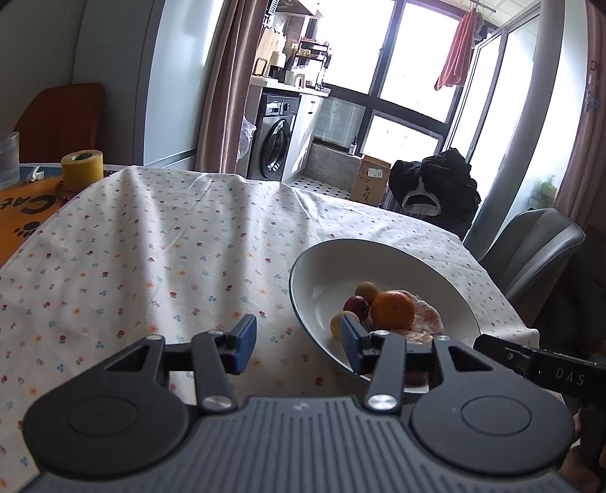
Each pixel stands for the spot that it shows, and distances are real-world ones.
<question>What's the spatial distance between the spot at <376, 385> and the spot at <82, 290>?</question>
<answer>Approximately 26.9 cm.</answer>
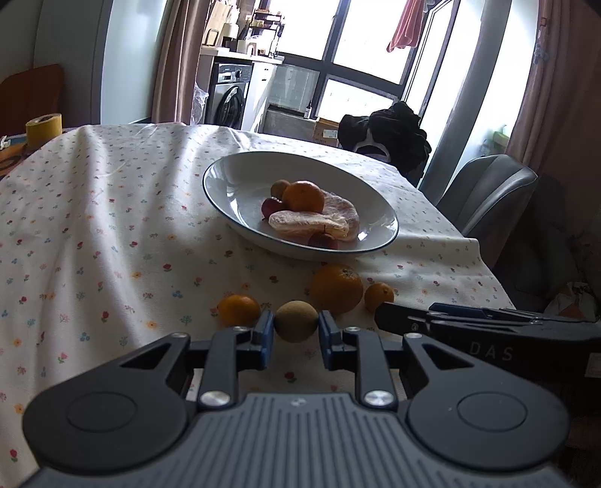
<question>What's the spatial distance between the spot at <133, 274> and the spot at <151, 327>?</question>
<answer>Approximately 5.5 cm.</answer>
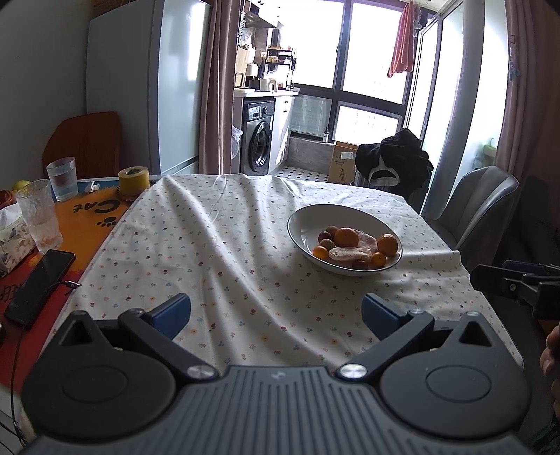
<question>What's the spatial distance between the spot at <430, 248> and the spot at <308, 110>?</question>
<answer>Approximately 281.7 cm.</answer>
